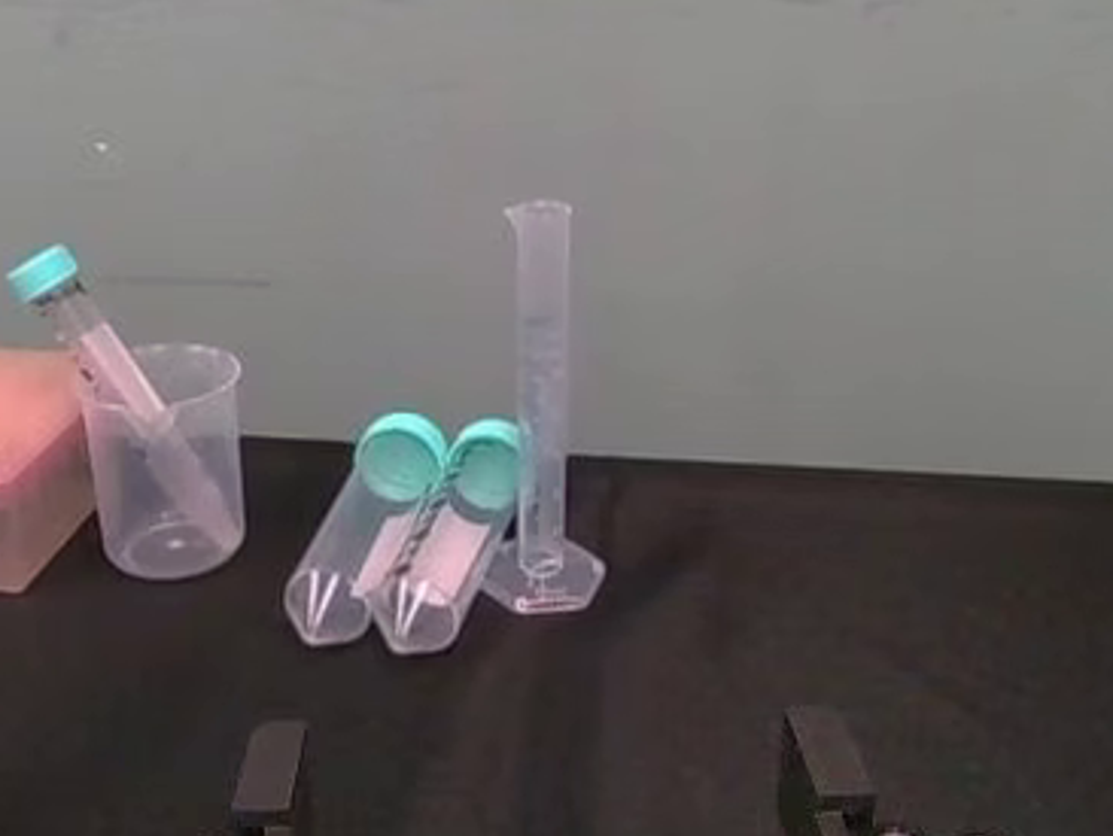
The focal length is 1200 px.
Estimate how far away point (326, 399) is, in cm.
80.0
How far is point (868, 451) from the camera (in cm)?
74.7
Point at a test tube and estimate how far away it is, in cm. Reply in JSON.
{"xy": [354, 551], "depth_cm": 40.2}
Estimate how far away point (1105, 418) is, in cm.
71.5
